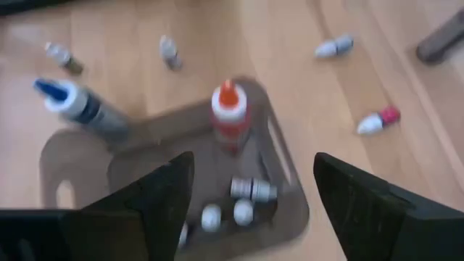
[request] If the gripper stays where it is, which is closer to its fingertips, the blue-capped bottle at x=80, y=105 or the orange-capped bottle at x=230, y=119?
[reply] The orange-capped bottle
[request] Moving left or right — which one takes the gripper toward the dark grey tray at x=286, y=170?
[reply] Right
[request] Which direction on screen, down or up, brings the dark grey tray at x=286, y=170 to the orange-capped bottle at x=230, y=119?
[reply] Up
